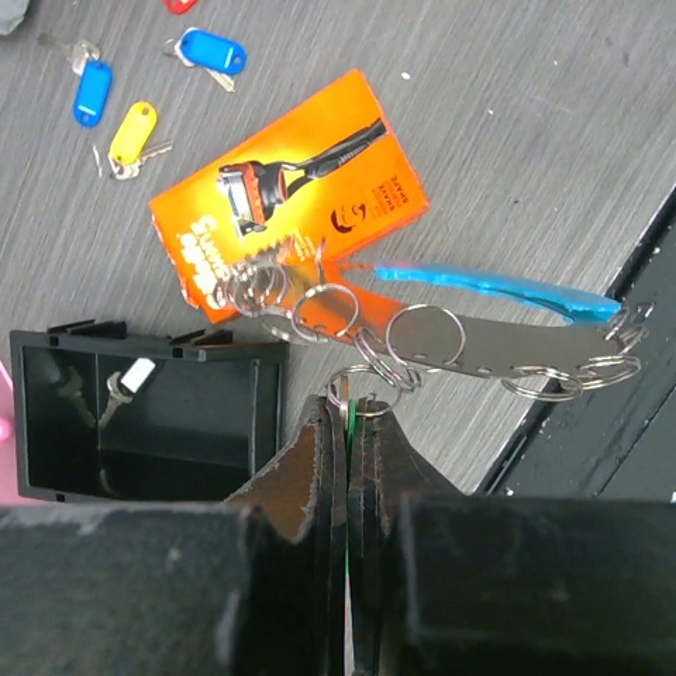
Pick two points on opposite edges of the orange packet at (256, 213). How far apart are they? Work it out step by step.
Physical span ≈ 17.9 cm
Edges: (171, 260), (396, 138)
Span in the image = sqrt((396 - 171)^2 + (260 - 138)^2) = 256 px
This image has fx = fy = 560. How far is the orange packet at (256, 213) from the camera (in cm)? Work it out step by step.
Distance = focal length * physical span / span in the image = 560 * 17.9 / 256 = 39.2 cm
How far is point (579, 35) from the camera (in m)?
0.348
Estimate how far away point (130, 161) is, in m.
0.409
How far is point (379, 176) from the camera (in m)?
0.361
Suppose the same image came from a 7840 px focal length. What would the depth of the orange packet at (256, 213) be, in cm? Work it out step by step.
Distance = focal length * physical span / span in the image = 7840 * 17.9 / 256 = 548.2 cm
